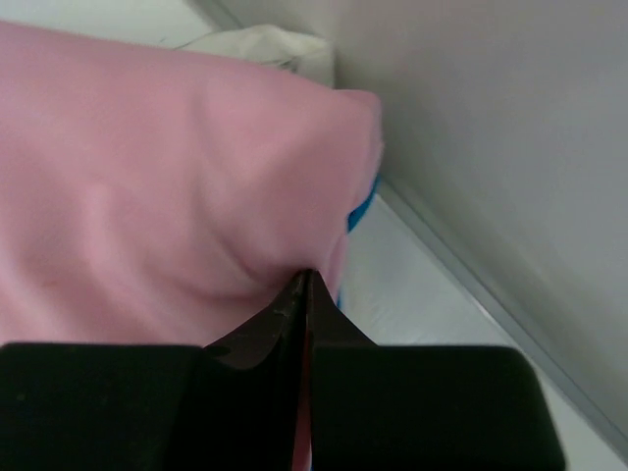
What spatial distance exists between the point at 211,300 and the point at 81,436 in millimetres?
131

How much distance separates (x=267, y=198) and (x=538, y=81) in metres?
0.099

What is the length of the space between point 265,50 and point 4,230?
0.136m

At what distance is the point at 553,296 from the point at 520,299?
2.3cm

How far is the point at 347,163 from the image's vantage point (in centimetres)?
14.9

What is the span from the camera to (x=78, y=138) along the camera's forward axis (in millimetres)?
153

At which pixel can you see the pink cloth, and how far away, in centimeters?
(147, 166), 15.4 centimeters

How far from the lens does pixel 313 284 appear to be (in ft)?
0.436

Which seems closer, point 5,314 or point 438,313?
point 5,314

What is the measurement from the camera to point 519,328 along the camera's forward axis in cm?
22.3

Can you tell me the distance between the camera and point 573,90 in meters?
0.111

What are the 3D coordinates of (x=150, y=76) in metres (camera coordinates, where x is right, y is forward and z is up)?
(-0.068, 0.151, 0.062)

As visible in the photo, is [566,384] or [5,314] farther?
[566,384]

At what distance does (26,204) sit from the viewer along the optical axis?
153mm

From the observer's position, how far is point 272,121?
0.485 ft

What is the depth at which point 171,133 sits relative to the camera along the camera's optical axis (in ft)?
0.501

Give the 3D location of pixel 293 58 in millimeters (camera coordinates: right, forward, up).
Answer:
(-14, 186, 85)

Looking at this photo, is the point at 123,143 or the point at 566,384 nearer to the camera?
the point at 123,143
